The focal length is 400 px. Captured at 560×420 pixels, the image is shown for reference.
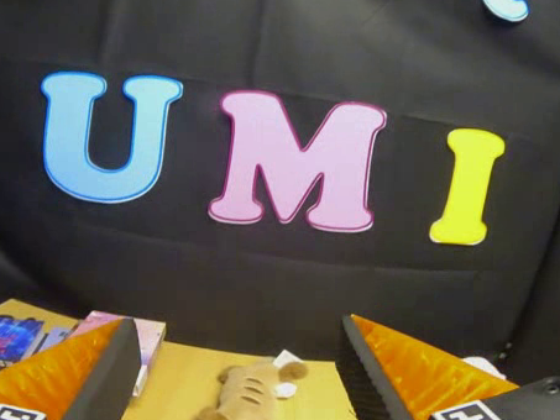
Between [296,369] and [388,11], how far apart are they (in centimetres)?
89.6

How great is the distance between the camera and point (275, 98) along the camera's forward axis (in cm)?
83.2

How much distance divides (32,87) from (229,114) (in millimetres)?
506

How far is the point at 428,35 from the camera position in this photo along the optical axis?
0.822m

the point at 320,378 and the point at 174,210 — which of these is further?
the point at 174,210

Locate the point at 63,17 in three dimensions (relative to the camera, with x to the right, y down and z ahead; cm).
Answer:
(-52.8, -52.6, 78.2)

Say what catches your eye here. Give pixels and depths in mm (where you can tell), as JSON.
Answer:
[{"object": "pink box", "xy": [146, 341]}, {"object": "small tan plush toy", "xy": [245, 398], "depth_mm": 597}]

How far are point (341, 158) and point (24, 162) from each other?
0.764m

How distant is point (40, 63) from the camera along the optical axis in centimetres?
80.4

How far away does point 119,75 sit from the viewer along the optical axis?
32.09 inches

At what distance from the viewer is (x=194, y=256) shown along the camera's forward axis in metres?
0.897

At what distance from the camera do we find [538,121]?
86.8cm

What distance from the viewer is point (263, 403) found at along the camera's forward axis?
59.1 cm

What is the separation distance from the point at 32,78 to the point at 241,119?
542mm

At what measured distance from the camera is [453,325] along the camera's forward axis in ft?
3.113

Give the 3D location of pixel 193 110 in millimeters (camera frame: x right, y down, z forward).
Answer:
(-186, -244, 835)

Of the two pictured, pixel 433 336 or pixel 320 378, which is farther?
pixel 433 336
